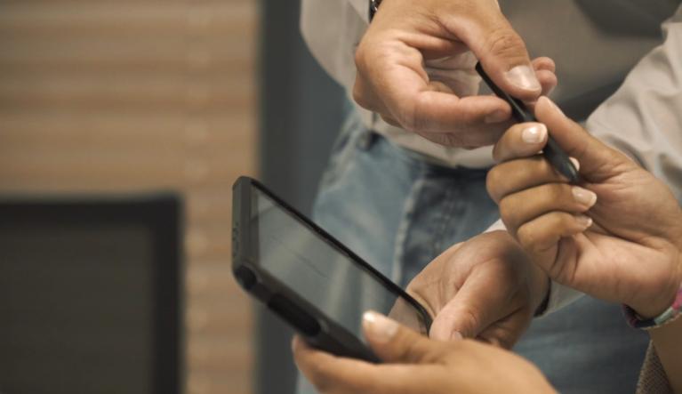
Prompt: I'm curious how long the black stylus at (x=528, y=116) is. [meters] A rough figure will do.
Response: 0.11 meters

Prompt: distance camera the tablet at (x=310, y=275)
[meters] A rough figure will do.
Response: 1.09 meters

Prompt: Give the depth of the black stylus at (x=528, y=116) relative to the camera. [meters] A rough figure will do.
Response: 1.15 meters

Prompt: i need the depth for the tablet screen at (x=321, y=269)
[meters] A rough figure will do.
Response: 1.12 meters

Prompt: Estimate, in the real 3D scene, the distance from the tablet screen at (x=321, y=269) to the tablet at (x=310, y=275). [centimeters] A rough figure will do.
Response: 3 centimeters

